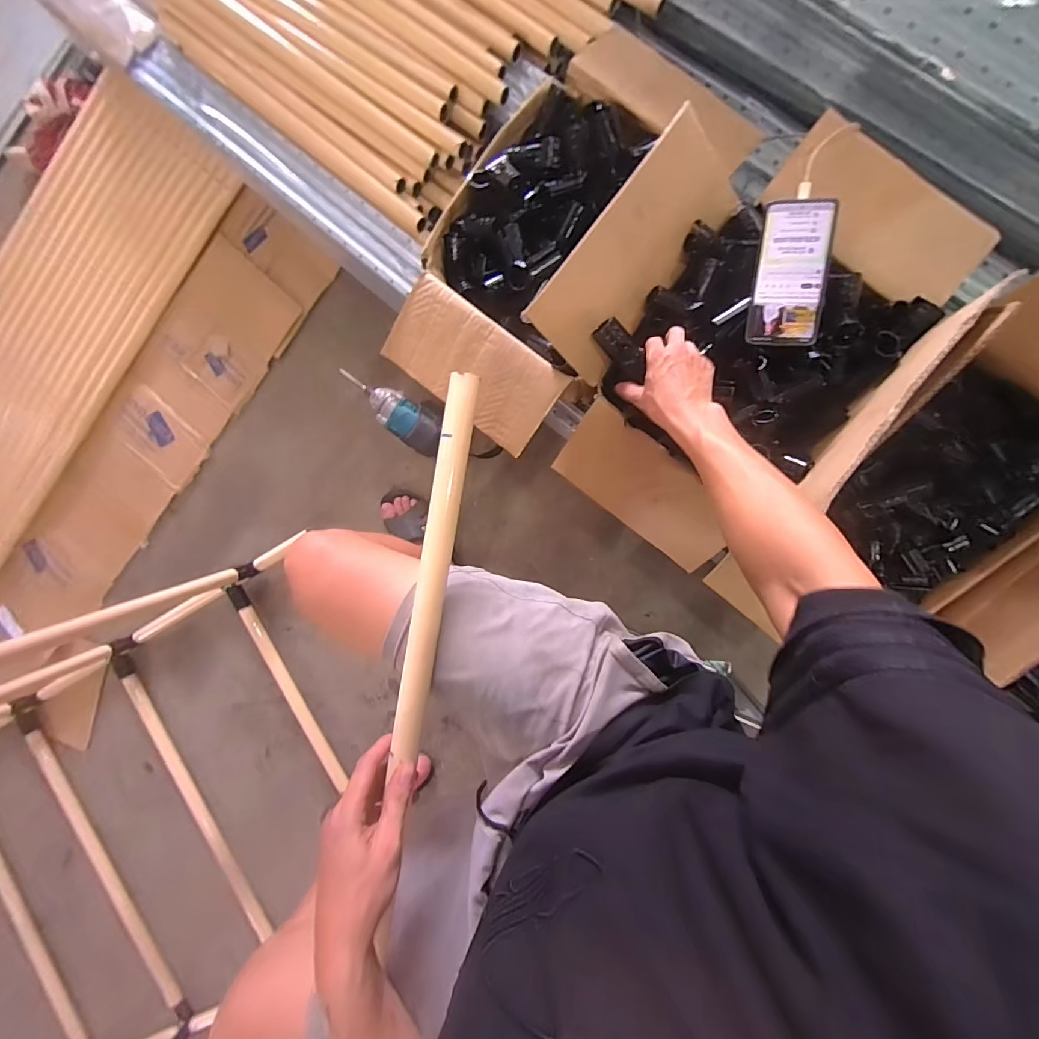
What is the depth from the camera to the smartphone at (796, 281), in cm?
54.1
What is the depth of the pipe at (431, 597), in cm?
42.7
